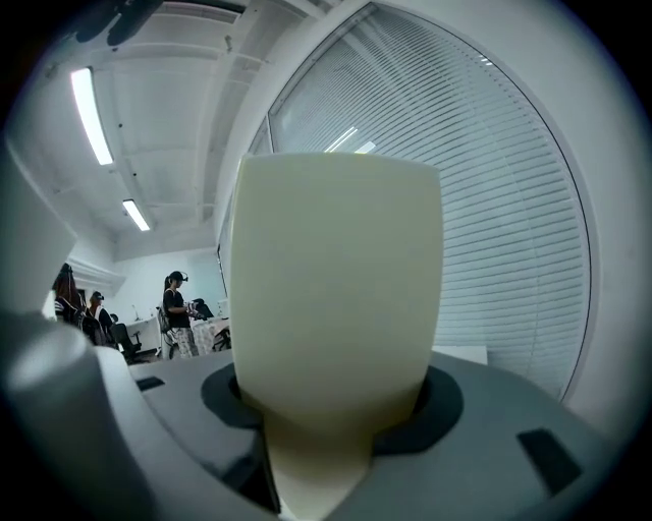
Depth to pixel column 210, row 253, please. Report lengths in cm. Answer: 364.5 centimeters
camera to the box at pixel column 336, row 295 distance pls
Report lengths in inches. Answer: 2.0 inches
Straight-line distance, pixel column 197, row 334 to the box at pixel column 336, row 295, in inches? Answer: 95.2 inches
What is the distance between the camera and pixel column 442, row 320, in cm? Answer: 36.3 centimeters
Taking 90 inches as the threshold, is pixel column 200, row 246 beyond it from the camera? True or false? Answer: True
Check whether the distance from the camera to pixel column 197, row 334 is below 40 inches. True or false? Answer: False
